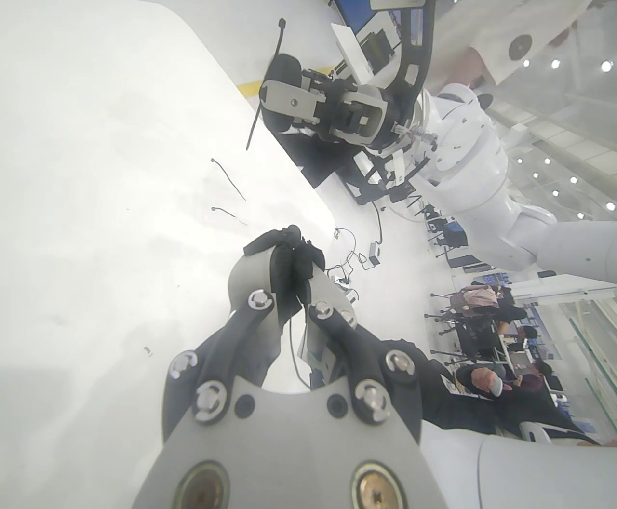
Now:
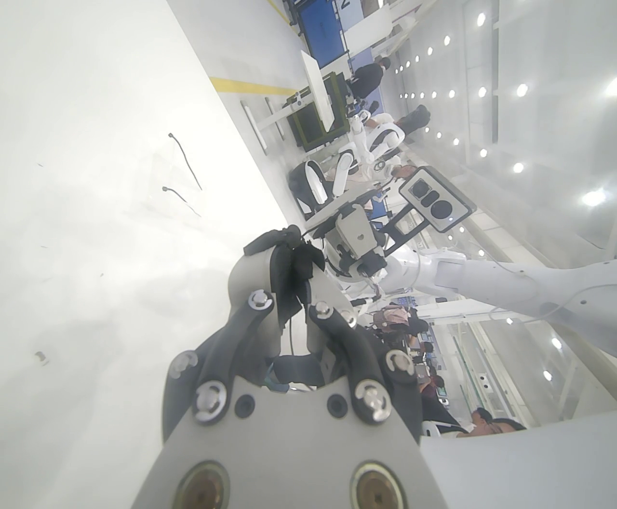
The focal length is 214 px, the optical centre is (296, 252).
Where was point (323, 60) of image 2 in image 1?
[358, 24]
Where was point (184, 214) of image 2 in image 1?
[233, 225]
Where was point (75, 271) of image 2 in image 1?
[160, 285]
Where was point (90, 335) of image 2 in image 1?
[176, 333]
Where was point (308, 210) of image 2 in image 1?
[358, 193]
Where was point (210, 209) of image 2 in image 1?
[255, 216]
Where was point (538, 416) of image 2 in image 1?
out of view
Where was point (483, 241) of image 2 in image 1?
[612, 191]
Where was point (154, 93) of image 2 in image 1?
[196, 125]
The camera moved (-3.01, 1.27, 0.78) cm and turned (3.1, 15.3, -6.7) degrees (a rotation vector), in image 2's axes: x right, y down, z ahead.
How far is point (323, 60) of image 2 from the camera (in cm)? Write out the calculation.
Match in image 1: (358, 24)
Lens distortion: small
Without the rotation = (358, 24) rotated by (-3.1, -15.3, 6.7) degrees = (320, 63)
Parallax in x = 320 - 323 = -3 px, too small to triangulate
Depth by eye ≈ 450.7 cm
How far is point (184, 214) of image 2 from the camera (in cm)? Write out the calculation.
Match in image 1: (233, 225)
Lens distortion: small
Without the rotation = (233, 225) rotated by (-3.1, -15.3, 6.7) degrees = (168, 223)
Parallax in x = 168 - 184 = -16 px
Pixels from centre = 168 - 296 = -128 px
Depth = (focal length × move right - pixels from centre × move ahead) / parallax = (214 × (-3.01) - (-128) × 0.78) / (-16) = (-644.14 - (-99.84)) / (-16) = -544.3 / (-16) = 34.0 cm
